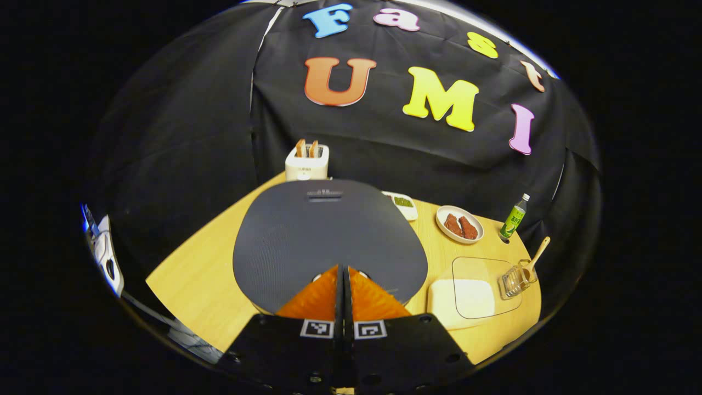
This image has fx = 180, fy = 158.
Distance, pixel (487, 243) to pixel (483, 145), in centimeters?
My estimate is 52.0 centimeters.

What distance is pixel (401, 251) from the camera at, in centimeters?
Approximately 16.4 centimeters.

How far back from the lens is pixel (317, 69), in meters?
Pixel (317, 69) sits about 0.570 meters away.

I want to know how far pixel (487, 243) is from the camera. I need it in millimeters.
Around 458 millimeters.

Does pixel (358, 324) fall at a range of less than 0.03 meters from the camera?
no

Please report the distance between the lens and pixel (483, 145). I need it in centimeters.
About 61.5 centimeters from the camera.

